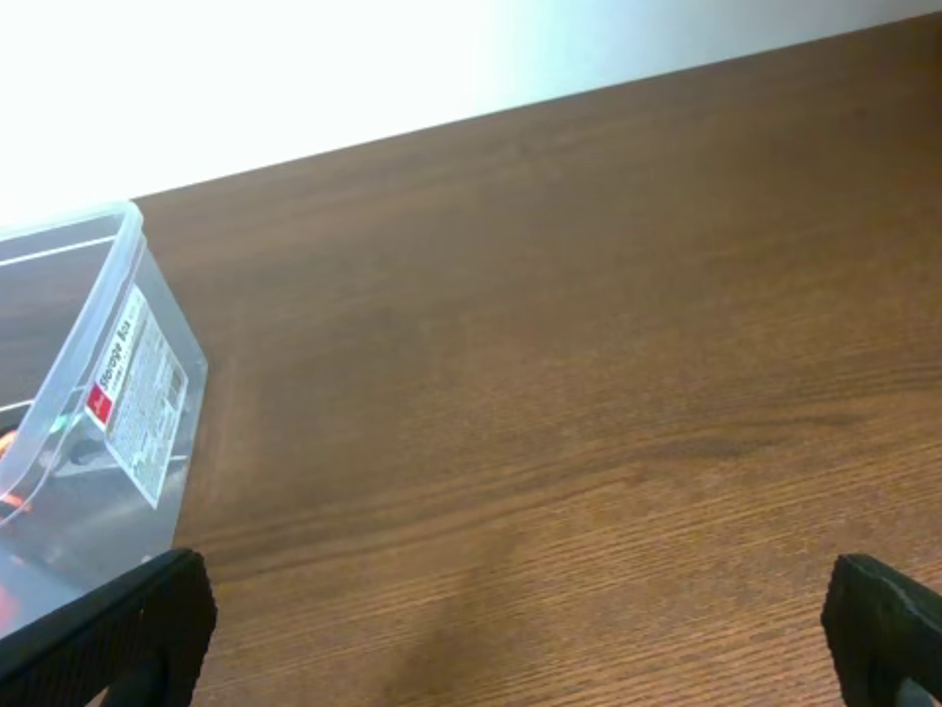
**What's the depth of the container at pixel <44, 340> in this frame?**
About 370 millimeters

**Give the horizontal offset in the image from the fingertips to the container at pixel <44, 340>.**
279 millimeters to the left

